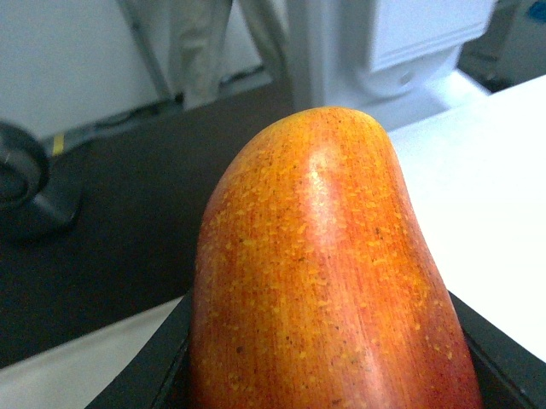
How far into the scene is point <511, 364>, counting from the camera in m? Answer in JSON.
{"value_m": 0.065}
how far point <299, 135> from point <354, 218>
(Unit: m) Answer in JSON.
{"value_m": 0.023}
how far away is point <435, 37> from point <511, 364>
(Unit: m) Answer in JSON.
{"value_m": 0.293}
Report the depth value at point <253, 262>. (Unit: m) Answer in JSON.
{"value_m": 0.063}
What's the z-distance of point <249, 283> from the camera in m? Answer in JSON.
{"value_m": 0.062}
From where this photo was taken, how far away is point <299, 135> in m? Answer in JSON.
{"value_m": 0.076}
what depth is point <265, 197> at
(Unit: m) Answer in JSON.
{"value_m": 0.068}
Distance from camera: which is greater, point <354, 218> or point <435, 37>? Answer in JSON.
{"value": "point <435, 37>"}
